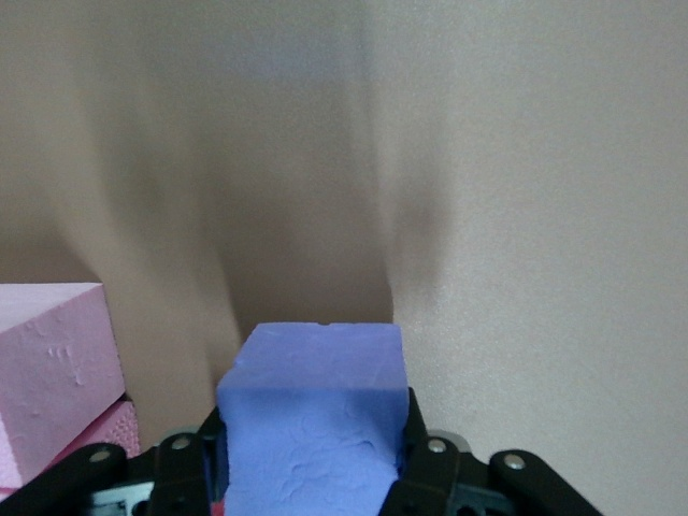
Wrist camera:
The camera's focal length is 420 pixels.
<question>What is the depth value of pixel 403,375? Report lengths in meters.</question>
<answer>0.129</answer>
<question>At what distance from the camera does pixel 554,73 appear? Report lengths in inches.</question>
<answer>6.1</answer>
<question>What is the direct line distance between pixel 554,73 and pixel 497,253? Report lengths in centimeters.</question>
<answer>7.2</answer>
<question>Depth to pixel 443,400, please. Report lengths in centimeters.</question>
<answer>19.9</answer>
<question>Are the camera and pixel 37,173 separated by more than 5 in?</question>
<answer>Yep.</answer>
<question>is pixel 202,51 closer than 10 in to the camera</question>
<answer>Yep.</answer>
